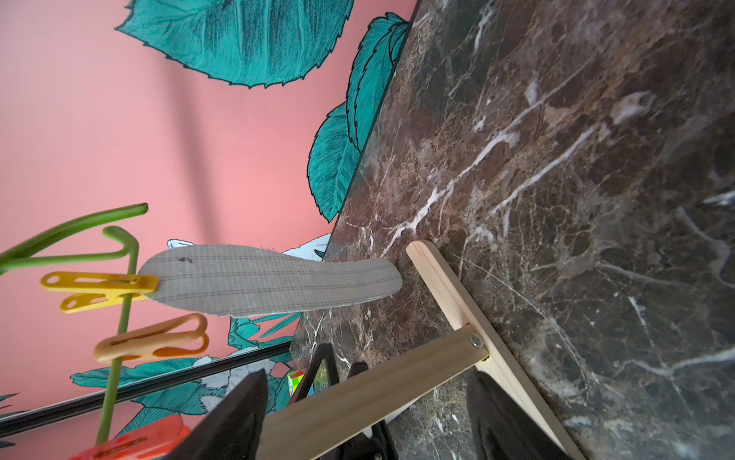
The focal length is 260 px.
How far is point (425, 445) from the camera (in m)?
0.311
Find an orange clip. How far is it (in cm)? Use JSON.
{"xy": [144, 344], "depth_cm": 15.5}
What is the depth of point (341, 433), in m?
0.142
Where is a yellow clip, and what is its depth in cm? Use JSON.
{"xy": [100, 289], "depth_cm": 16.4}
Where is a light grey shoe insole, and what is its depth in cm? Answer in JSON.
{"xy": [220, 280], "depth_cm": 20.7}
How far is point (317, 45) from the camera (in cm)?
29.8
